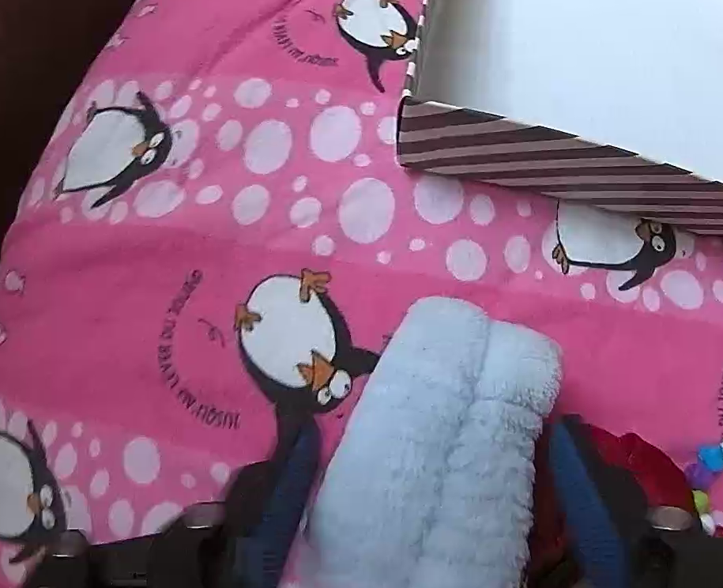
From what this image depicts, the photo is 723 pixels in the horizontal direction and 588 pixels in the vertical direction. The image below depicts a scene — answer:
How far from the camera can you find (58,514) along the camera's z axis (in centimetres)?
12.6

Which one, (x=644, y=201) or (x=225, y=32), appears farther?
(x=225, y=32)

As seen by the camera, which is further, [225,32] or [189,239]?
[225,32]

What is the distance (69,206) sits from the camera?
0.527 feet

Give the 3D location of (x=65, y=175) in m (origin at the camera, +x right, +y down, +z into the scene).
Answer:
(-0.120, -0.047, 0.165)

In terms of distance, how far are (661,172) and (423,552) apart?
0.13m

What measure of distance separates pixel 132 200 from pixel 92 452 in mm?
87

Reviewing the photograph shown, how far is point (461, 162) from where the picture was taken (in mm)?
151

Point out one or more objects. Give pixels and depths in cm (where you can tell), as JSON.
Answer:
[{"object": "red scrunchie", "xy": [638, 464]}, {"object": "striped box", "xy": [599, 171], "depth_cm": 13.6}, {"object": "fluffy light-blue hair tie", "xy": [441, 488]}]

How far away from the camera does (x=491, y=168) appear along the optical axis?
5.97 inches

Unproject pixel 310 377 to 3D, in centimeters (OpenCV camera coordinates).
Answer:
(-1.5, 2.4, 14.2)

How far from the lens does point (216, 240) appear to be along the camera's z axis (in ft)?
0.51

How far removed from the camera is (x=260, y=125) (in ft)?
0.56

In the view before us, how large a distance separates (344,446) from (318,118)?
0.12 meters

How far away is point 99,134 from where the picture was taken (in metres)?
0.17

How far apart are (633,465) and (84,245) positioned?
190 mm

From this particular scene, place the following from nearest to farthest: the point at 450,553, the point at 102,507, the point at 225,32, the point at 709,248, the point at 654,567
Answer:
the point at 654,567, the point at 450,553, the point at 102,507, the point at 709,248, the point at 225,32

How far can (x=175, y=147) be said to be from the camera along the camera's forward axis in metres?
0.17
